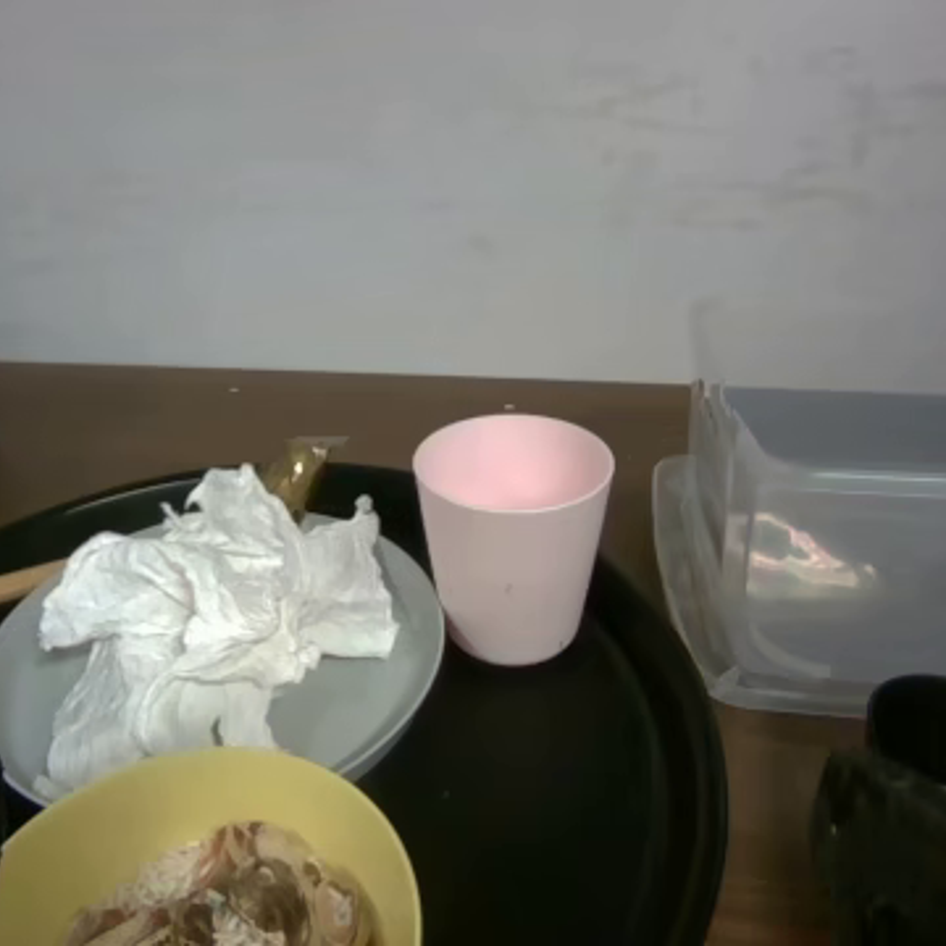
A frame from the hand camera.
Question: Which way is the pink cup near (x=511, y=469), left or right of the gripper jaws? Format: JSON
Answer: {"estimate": "right"}

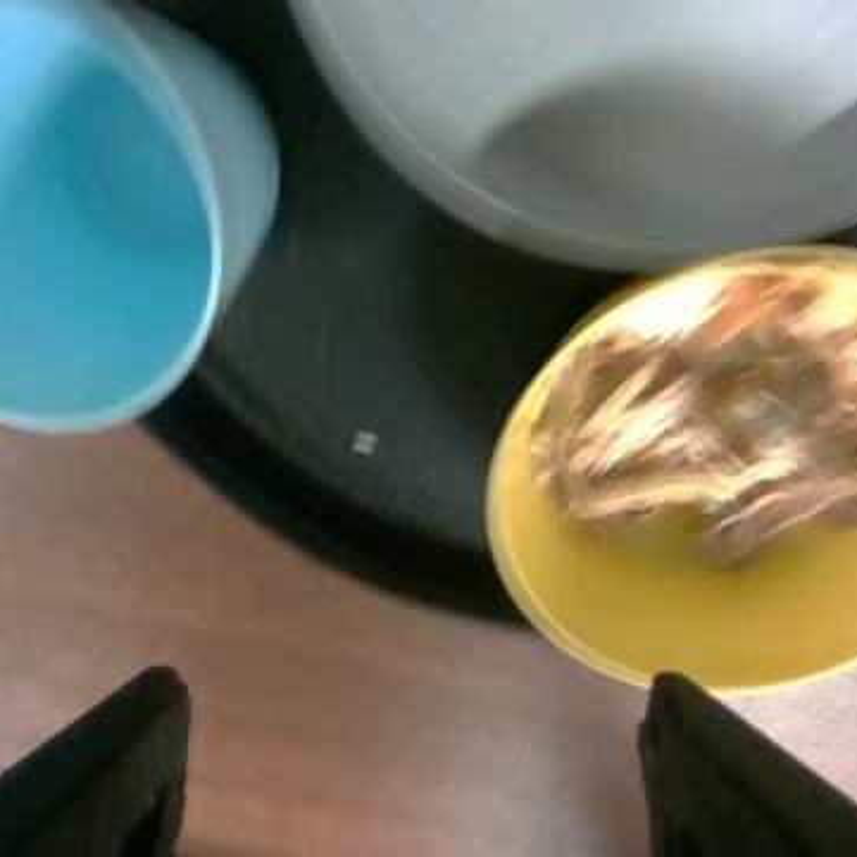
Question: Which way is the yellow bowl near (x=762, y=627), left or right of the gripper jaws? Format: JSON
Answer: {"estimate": "right"}

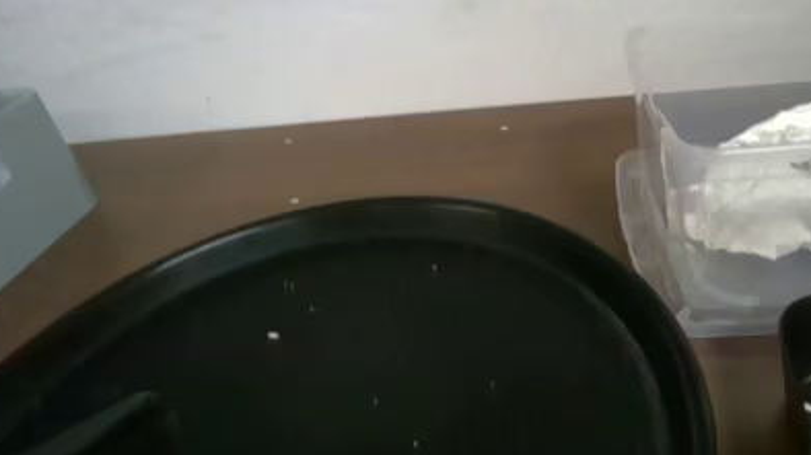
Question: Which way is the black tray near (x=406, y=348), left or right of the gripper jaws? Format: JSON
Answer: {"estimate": "left"}

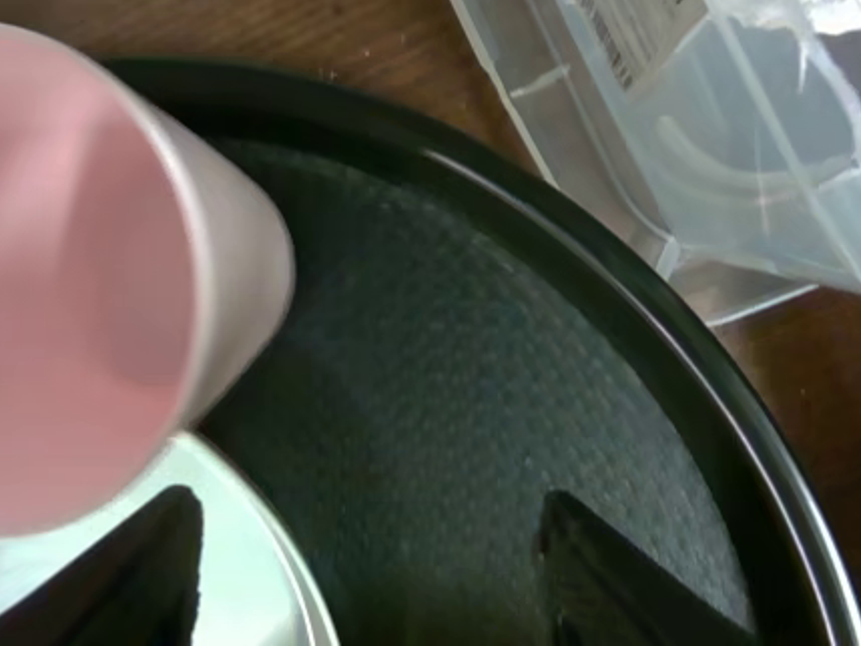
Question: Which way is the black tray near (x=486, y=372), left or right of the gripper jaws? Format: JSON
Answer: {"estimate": "right"}

